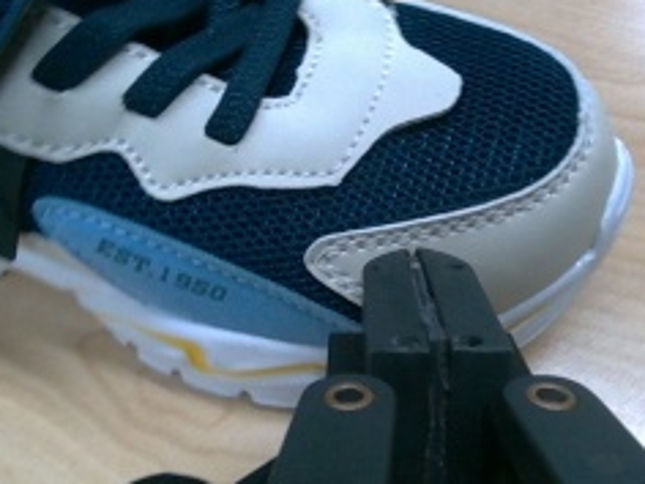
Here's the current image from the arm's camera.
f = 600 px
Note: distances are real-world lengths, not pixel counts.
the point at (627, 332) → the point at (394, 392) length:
0.084 metres
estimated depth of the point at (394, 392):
0.076 metres
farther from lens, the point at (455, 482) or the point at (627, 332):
the point at (627, 332)
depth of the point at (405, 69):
0.126 metres
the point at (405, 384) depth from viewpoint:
0.076 metres
